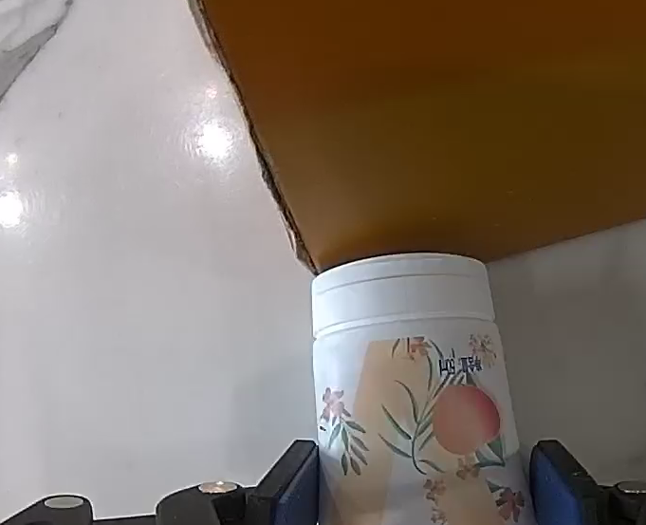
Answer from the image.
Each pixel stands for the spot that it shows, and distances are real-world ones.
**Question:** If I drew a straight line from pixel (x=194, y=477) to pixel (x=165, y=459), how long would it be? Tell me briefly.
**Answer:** Straight-line distance, pixel (x=194, y=477) to pixel (x=165, y=459): 1.0 cm.

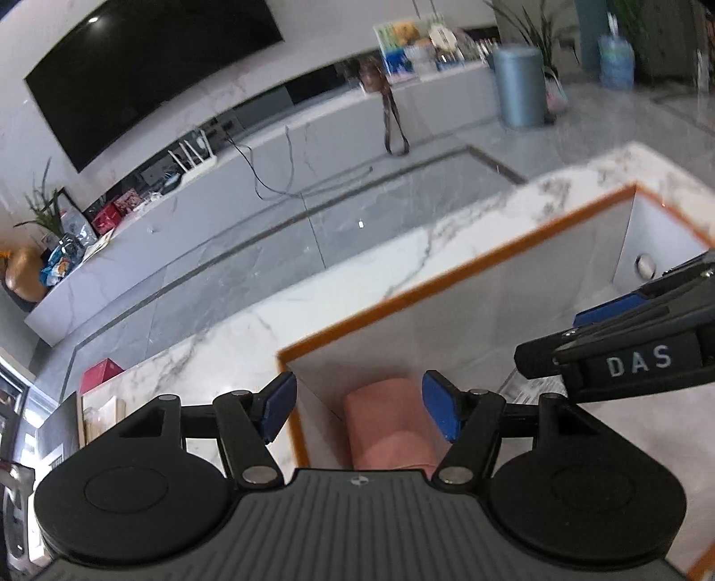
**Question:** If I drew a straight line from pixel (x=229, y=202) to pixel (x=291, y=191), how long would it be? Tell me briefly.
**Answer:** Straight-line distance, pixel (x=229, y=202) to pixel (x=291, y=191): 29.0 cm.

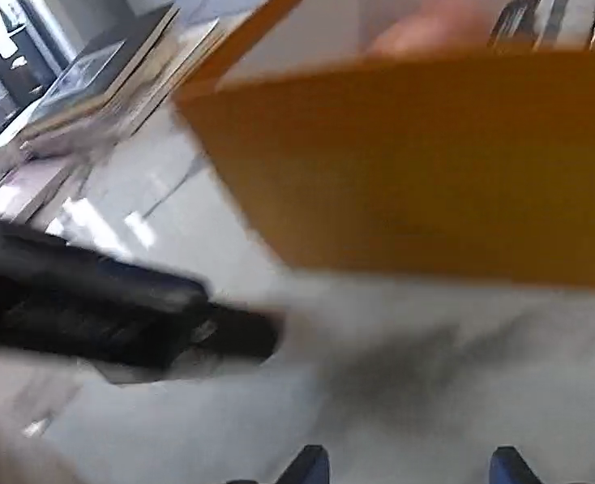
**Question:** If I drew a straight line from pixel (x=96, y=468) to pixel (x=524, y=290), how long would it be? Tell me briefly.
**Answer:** Straight-line distance, pixel (x=96, y=468) to pixel (x=524, y=290): 24.3 cm.

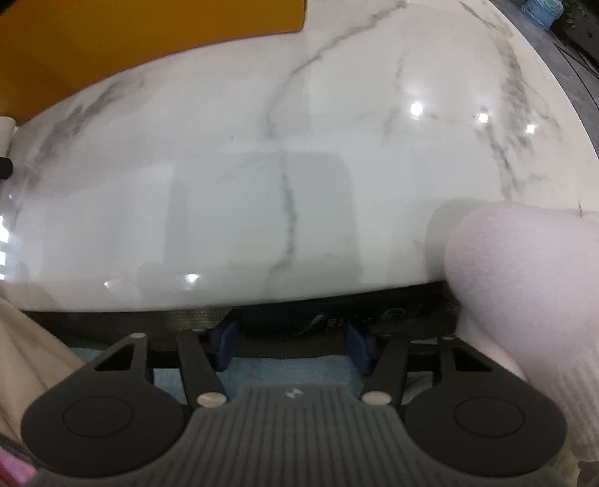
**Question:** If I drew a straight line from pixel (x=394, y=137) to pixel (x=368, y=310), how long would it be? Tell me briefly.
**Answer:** Straight-line distance, pixel (x=394, y=137) to pixel (x=368, y=310): 9.5 cm.

